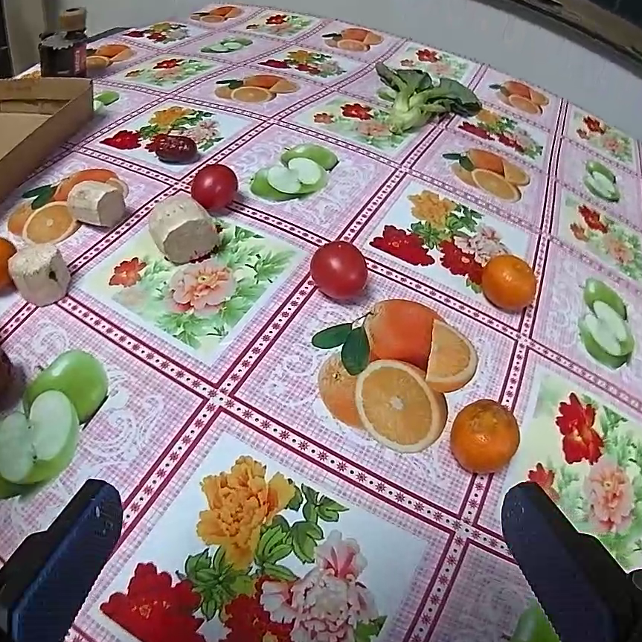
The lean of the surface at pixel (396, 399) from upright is 89 deg.
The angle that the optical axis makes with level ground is 51 deg.
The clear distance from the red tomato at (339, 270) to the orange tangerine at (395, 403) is 4 centimetres.
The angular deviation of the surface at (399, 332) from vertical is 89 deg.
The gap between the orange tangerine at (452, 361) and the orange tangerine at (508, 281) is 3 centimetres.
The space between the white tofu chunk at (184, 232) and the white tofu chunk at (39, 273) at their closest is 5 centimetres.
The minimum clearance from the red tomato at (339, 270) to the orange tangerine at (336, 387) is 3 centimetres.
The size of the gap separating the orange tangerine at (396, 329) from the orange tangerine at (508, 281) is 3 centimetres.
